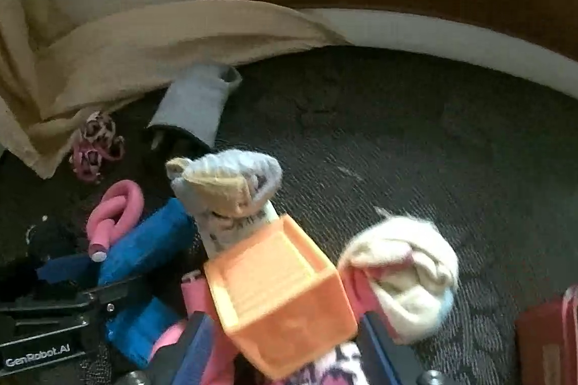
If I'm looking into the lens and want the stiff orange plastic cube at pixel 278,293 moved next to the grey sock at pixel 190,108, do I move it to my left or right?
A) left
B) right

B)

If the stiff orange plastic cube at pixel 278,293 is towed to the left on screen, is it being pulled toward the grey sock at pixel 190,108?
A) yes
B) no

A)

